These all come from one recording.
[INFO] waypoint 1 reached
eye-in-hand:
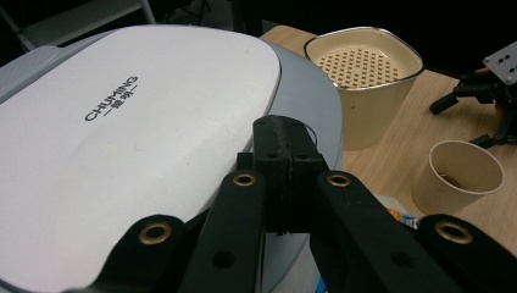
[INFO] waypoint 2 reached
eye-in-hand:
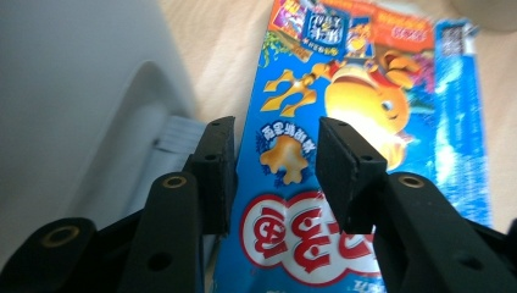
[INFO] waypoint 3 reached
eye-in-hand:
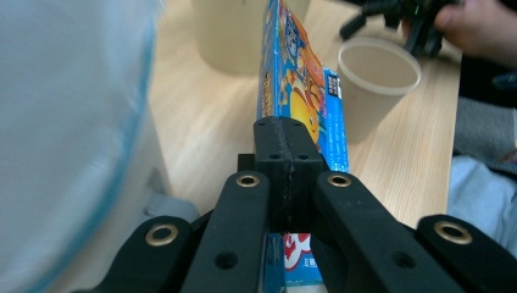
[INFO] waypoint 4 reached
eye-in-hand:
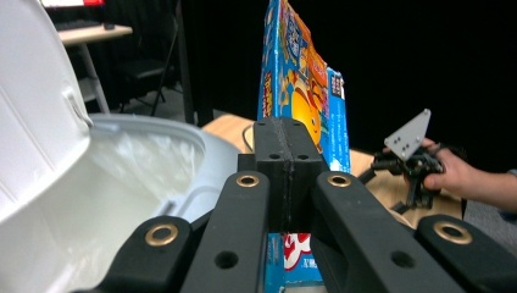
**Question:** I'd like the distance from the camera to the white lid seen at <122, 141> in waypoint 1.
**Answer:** around 5.0 inches

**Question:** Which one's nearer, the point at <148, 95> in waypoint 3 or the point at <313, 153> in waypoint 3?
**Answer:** the point at <313, 153> in waypoint 3

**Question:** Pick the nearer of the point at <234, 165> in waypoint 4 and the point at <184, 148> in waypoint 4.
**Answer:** the point at <234, 165> in waypoint 4

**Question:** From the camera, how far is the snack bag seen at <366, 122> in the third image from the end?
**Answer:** around 4.9 inches

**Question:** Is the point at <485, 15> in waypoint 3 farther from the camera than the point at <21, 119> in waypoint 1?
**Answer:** yes

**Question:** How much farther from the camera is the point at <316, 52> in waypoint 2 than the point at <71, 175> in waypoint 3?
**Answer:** 2.2 inches

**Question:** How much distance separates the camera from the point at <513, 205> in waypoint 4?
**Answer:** around 16.7 inches

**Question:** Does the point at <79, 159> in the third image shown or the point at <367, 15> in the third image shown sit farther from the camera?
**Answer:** the point at <367, 15> in the third image shown

